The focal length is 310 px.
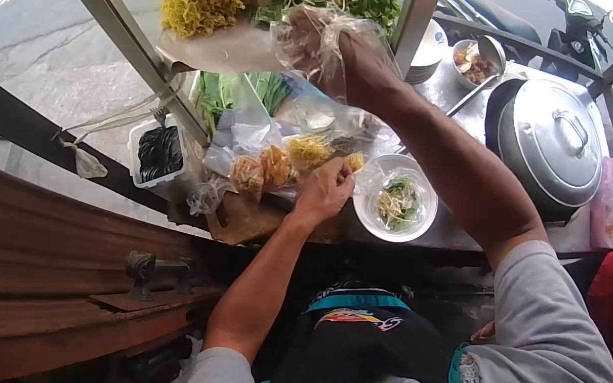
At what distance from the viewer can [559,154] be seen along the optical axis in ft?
1.79

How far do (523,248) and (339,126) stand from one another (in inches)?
18.07

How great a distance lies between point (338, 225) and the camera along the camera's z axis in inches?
24.74

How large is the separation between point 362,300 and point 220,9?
607mm

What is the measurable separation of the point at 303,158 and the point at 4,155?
2.36 metres

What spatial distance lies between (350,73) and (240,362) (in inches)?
13.55

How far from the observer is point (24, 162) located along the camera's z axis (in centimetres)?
175.6

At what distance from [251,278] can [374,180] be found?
267 millimetres

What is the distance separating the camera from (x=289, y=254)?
468 mm

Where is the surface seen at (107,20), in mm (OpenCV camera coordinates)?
(-232, -198, 268)

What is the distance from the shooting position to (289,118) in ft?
2.16

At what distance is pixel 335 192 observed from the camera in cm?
50.5

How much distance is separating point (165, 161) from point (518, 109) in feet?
2.52

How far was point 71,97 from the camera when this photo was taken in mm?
2301

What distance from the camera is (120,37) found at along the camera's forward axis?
30.2 centimetres

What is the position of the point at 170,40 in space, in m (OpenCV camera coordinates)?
(-0.215, -0.239, 0.418)

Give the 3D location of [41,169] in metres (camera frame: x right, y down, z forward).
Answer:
(-1.987, -0.127, 1.710)

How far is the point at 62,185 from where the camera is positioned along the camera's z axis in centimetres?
166.5
